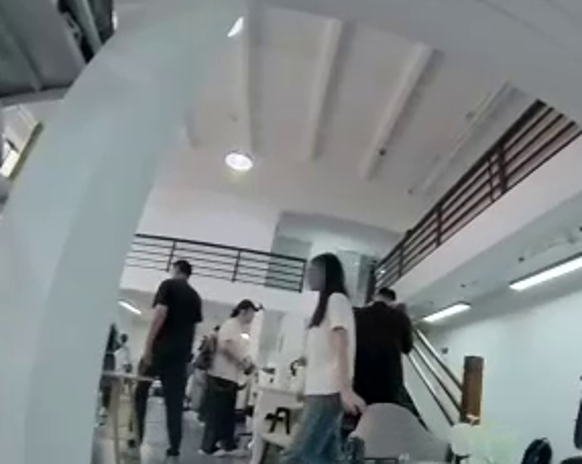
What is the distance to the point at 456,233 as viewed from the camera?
344.9cm

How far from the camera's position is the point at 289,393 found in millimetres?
2285

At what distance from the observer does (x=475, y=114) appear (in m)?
5.189

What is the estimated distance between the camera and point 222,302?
602.2 cm

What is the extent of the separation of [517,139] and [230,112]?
4.928 metres

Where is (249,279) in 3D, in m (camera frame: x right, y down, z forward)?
(-0.851, 0.932, 6.268)

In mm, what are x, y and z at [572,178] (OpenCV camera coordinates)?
(1995, -568, 1807)

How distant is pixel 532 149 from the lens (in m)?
2.576

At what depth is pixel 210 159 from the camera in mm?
7098

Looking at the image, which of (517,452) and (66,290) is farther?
(66,290)

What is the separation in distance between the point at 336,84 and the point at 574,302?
495.1 centimetres

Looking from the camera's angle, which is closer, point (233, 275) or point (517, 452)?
point (517, 452)

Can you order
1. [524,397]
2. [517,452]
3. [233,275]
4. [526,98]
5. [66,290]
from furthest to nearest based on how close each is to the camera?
[233,275]
[526,98]
[524,397]
[66,290]
[517,452]

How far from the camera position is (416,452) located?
3.309 ft

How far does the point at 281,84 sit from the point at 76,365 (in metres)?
5.867

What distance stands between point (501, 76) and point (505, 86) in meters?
4.275

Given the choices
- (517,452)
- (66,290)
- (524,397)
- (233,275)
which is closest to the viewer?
(517,452)

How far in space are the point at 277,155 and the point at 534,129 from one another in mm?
5376

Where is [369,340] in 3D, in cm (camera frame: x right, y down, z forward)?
(56.9, 77.8, 210.3)

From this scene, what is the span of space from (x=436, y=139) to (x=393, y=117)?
1.040m

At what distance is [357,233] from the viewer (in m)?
6.923

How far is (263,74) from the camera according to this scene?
5.504 meters

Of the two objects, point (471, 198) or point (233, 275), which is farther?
point (233, 275)
